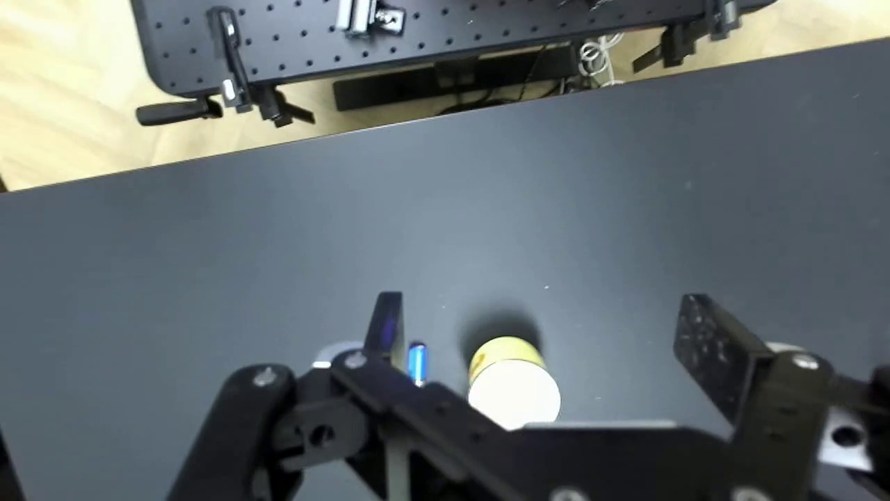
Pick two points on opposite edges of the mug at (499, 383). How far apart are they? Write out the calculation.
Real size ≈ 8.5 cm
Opposite edges: (468, 390), (550, 374)
Apparent size = √((550 − 468)² + (390 − 374)²) = 84 px
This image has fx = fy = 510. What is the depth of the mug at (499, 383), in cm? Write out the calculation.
Depth = focal length × real size ÷ apparent size = 510 × 8.5 ÷ 84 = 51.6 cm
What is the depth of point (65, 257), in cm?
59.0
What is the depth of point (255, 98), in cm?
57.8
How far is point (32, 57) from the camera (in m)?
1.41
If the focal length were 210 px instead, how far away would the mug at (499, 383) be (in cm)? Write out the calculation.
Depth = focal length × real size ÷ apparent size = 210 × 8.5 ÷ 84 = 21.2 cm
